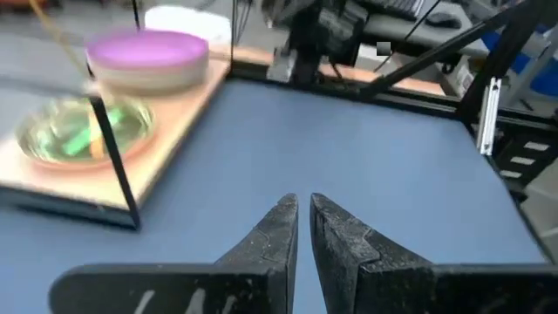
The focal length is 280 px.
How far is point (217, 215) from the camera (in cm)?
36.3
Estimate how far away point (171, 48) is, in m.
0.477
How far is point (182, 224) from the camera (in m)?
0.347
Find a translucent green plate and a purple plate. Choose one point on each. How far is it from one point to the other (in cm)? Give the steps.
Translucent green plate: at (61, 139), depth ≈ 35.3 cm
Purple plate: at (134, 49), depth ≈ 46.2 cm
Offset in the image plane ≈ 16.1 cm
Depth offset = 46.2 - 35.3 = 10.9 cm
Total distance = √(offset in the image plane² + depth offset²) = √(16.1² + 10.9²) = 19.4 cm
